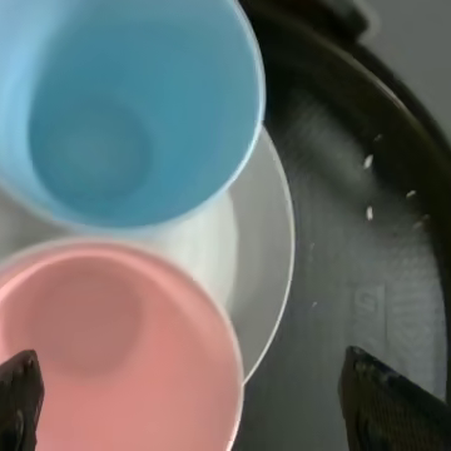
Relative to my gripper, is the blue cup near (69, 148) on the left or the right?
Left

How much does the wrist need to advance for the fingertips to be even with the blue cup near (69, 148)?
Around 101 millimeters

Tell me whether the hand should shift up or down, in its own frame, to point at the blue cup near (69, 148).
Up

